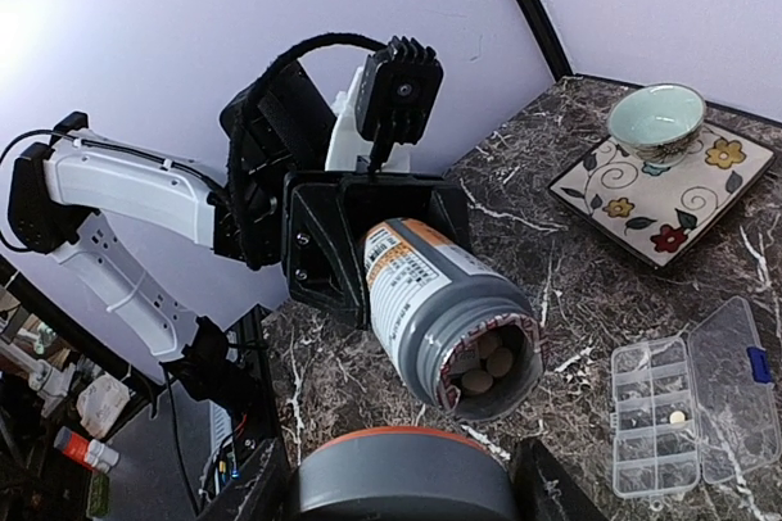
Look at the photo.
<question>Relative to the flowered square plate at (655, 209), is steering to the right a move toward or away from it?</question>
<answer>Toward</answer>
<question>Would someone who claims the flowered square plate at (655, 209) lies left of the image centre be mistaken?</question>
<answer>Yes</answer>
